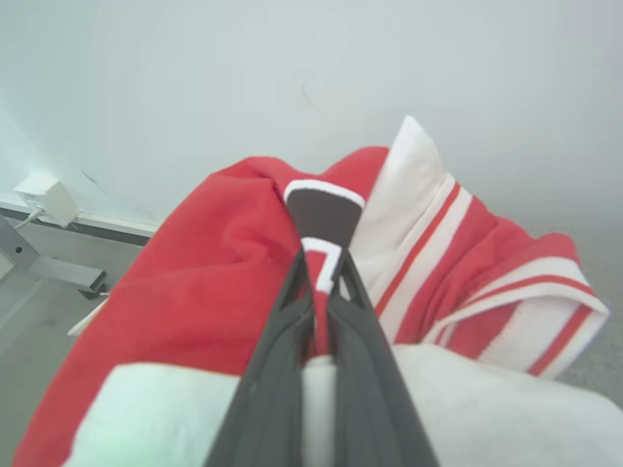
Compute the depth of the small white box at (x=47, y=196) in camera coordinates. 69.6 centimetres.
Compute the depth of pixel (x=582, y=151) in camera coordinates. 35.5 centimetres.
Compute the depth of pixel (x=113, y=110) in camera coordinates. 52.4 centimetres.
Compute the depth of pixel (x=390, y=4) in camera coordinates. 33.5 centimetres.
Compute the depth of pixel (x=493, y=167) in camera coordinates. 39.5 centimetres.
